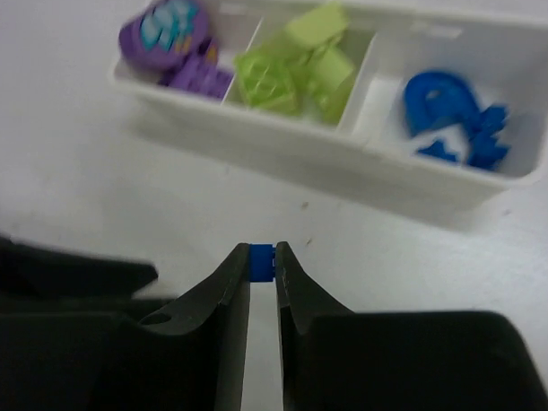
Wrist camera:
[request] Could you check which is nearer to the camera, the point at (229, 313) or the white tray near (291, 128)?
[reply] The point at (229, 313).
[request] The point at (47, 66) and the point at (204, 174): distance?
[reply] Approx. 244 mm.
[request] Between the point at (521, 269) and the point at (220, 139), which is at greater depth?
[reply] The point at (220, 139).
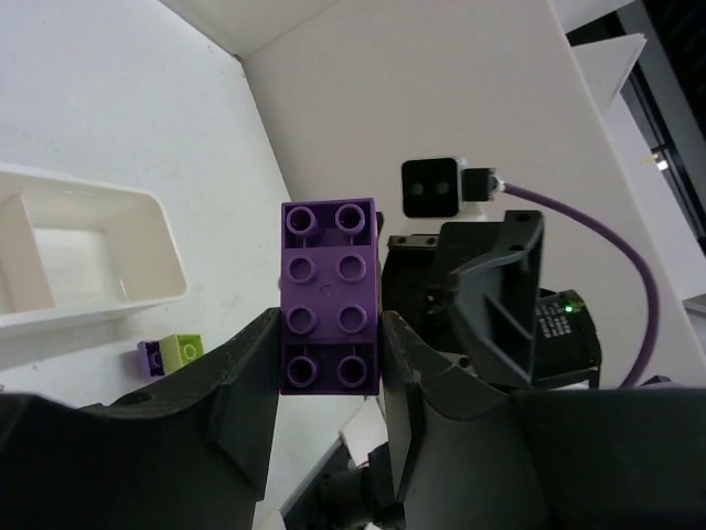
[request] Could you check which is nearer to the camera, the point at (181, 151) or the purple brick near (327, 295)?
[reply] The purple brick near (327, 295).
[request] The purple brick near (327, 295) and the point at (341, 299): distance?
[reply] Approx. 5 mm.
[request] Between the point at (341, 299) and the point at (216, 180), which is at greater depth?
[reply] The point at (216, 180).
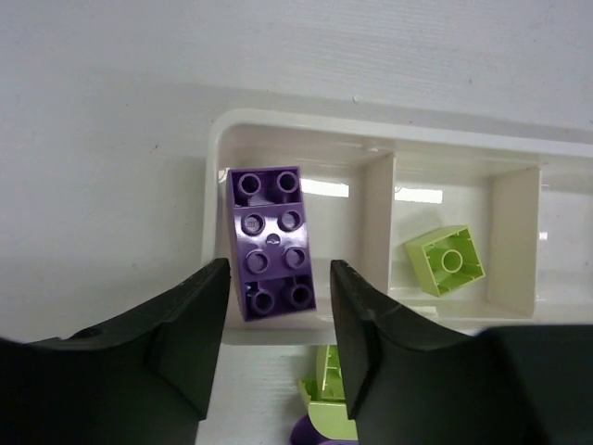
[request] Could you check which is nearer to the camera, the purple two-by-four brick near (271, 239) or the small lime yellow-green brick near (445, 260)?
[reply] The purple two-by-four brick.
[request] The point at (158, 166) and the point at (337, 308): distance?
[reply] Approx. 134 mm.
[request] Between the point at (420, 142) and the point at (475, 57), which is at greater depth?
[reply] The point at (475, 57).
